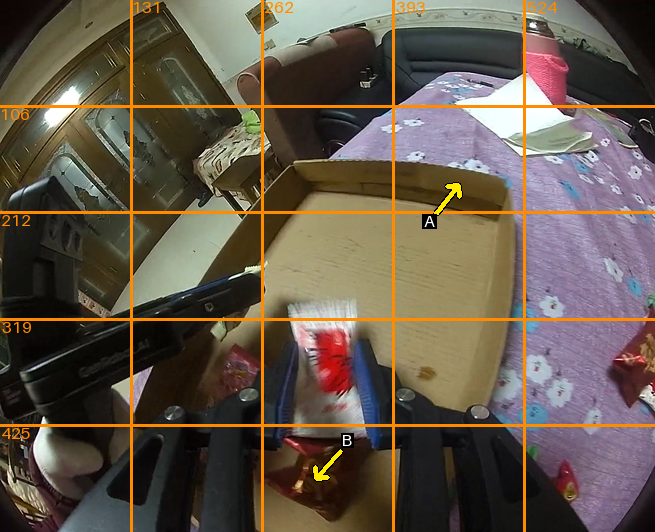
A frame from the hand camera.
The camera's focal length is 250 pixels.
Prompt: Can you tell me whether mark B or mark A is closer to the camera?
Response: Mark B.

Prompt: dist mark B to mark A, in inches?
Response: 8.5 inches.

